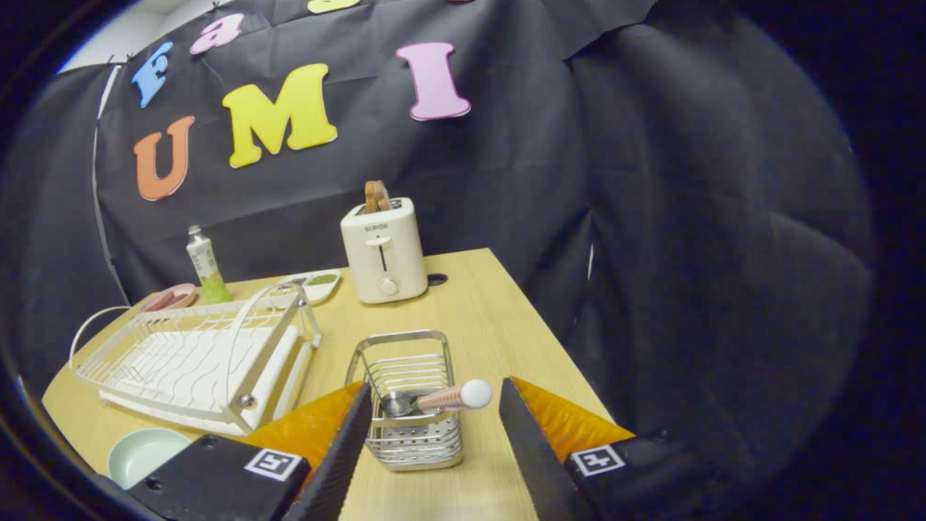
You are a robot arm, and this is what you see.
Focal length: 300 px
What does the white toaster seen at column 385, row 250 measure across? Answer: 12.2 centimetres
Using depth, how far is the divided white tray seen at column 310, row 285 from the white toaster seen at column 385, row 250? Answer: 26.0 centimetres
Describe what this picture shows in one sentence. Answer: A two-fingered gripper faces a wooden table holding a metal basket with a utensil in it, a dish rack, a toaster with bread and a few small dishes, with colourful letters on a black curtain behind.
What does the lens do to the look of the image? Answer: It gives a wide fisheye view with curved distortion and dark, rounded edges.
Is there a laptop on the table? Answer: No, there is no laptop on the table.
